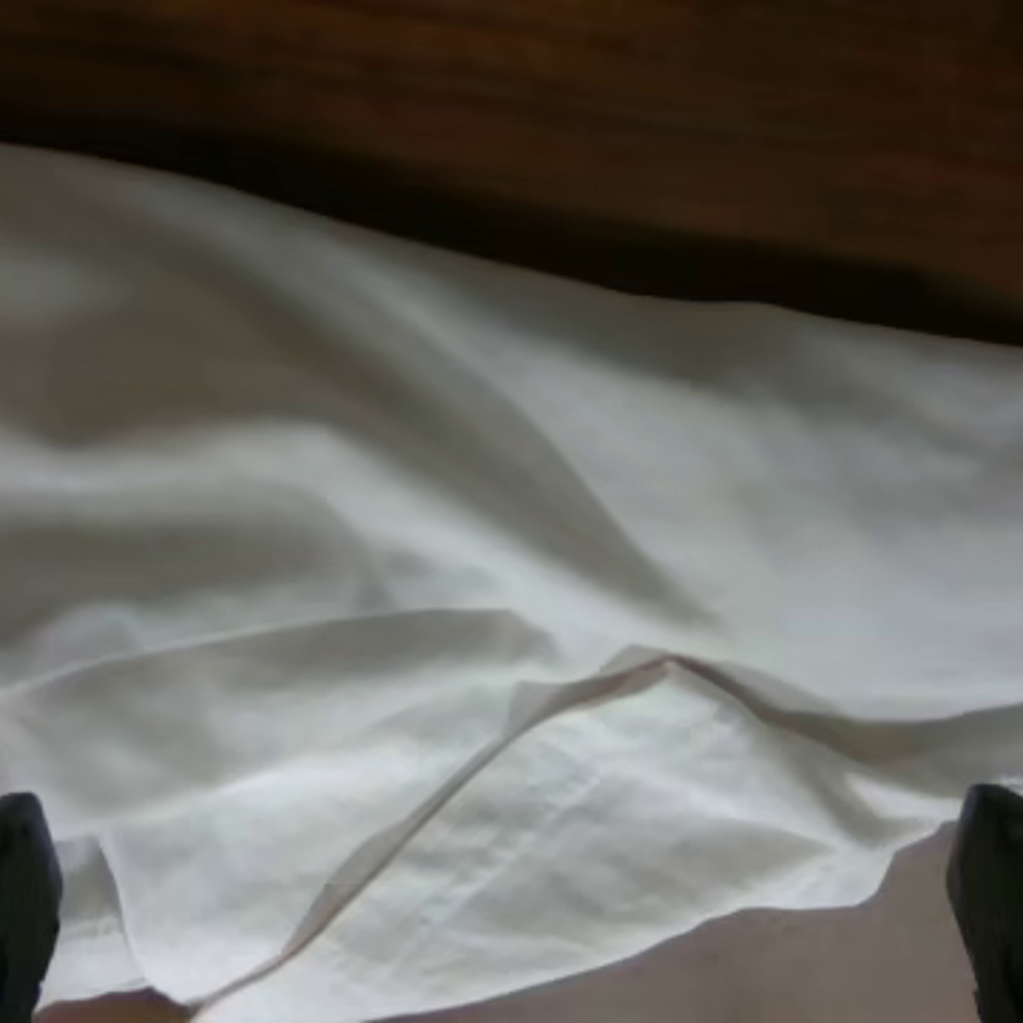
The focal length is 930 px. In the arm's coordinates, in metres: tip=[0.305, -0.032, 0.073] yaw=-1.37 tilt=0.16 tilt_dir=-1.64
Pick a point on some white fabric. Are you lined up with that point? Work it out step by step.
White fabric: pixel (493, 606)
Going straight down, the gripper lands at: (447, 539)
Error right in the image ≈ 0.007 m
Error up in the image ≈ -0.015 m
Image right, in the arm's axes = (cos(yaw), sin(yaw)) = (cos(-1.37), sin(-1.37)) = (0.199, -0.980)
Image up, in the arm's axes = (-sin(yaw), cos(yaw)) = (0.980, 0.199)
Move = error right * image right + error up * image up = 0.007 * (0.199, -0.980) + (-0.015) * (0.980, 0.199) = (-0.013, -0.010) m
Target = tip + move = (0.305, -0.032) + (-0.013, -0.010) = (0.292, -0.042) m
Length of the move = sqrt((-0.013)^2 + (-0.010)^2) = 0.016 m
Lined up (within 0.02 m)? 0.016 < 0.02, so yes
